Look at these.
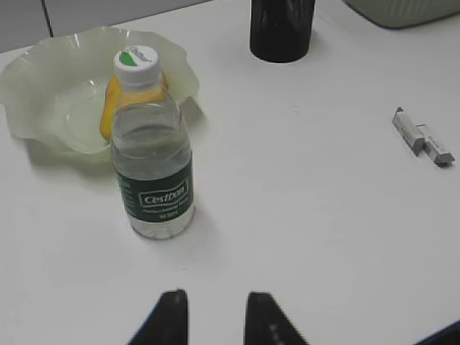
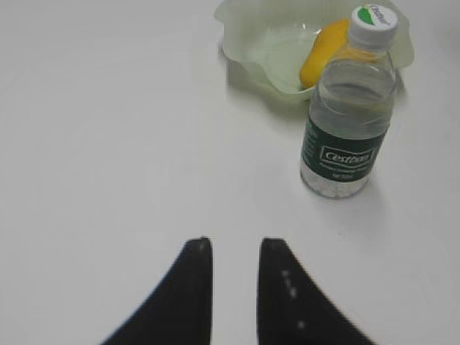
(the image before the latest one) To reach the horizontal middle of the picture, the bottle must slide right.
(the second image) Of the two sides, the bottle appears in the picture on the right.
